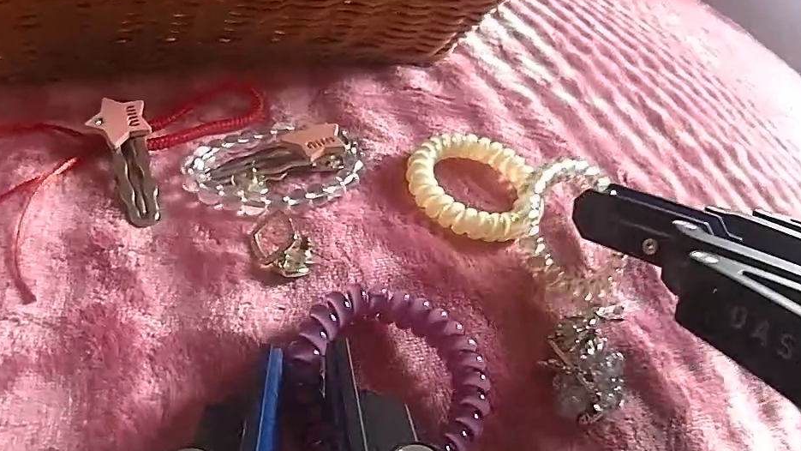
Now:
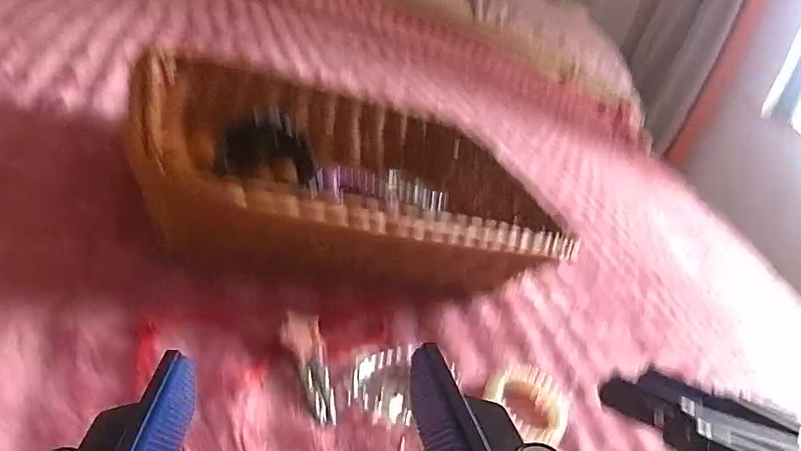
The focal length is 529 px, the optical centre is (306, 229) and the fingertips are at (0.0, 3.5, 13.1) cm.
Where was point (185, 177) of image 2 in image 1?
out of view
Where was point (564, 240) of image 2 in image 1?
out of view
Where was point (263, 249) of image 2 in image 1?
[92, 41]
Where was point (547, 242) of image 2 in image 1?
out of view
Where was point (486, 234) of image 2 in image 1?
out of view
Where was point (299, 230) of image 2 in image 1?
out of view
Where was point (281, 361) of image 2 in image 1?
[95, 158]
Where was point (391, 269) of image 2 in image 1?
[271, 36]
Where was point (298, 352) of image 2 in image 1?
[110, 138]
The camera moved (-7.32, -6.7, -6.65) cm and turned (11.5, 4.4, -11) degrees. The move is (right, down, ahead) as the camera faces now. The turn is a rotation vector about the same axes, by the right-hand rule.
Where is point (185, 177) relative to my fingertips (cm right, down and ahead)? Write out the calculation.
Match in image 1: out of view, so can't triangulate
Depth ≈ 21.9 cm
Right of the camera = (x − centre x) × depth / focal length = (185 − 306) × 21.9 / 529 = -5.0 cm
Down from the camera = (y − centre y) × depth / focal length = (177 − 229) × 21.9 / 529 = -2.2 cm
From the fingertips = (right, down, depth) − fingertips = (-5.0, -2.2, 21.9) − (0.0, 3.5, 13.1) = (-5.0, -5.7, 8.8) cm
Is that point where the fingertips would close? no
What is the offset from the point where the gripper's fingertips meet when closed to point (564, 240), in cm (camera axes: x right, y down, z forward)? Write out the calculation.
Match in image 1: out of view, so can't triangulate
Depth ≈ 32.2 cm
Right of the camera ≈ 17.1 cm
Down from the camera ≈ 0.8 cm
From the fingertips = (right, down, depth) − fingertips = (17.1, 0.8, 32.2) − (0.0, 3.5, 13.1) = (17.1, -2.7, 19.1) cm
Is that point where the fingertips would close? no
